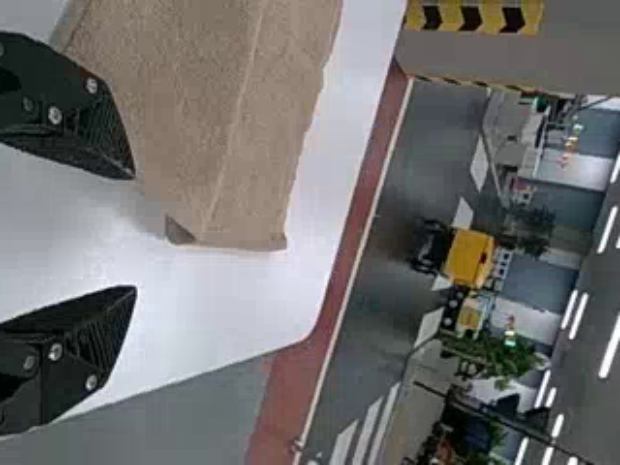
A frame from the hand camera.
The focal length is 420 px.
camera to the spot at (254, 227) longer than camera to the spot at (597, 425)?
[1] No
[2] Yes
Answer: 1
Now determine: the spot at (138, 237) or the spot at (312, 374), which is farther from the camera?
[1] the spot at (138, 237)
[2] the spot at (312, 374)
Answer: 2
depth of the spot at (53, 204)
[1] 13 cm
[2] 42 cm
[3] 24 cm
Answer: 3
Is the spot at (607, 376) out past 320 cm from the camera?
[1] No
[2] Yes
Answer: 2
